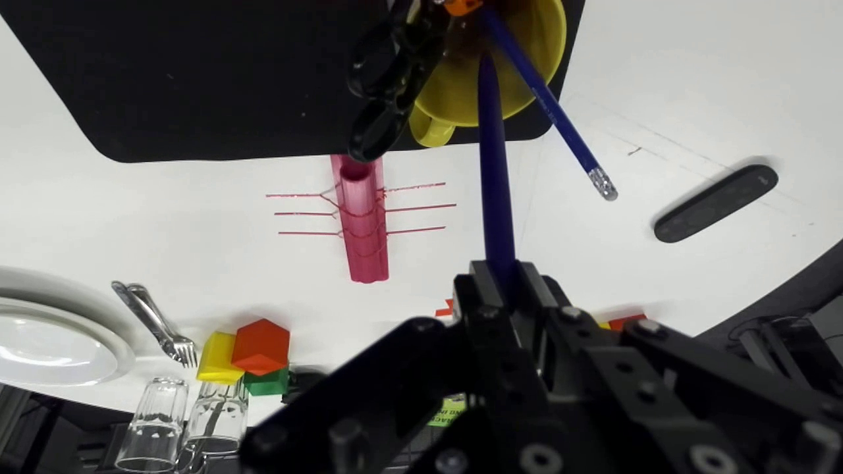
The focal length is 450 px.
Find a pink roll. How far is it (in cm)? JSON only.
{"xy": [362, 224], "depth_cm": 41.4}
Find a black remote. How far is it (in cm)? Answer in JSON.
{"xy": [717, 203], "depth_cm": 45.3}
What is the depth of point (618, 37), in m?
0.32
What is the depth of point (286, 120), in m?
0.35
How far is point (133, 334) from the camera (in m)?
0.59
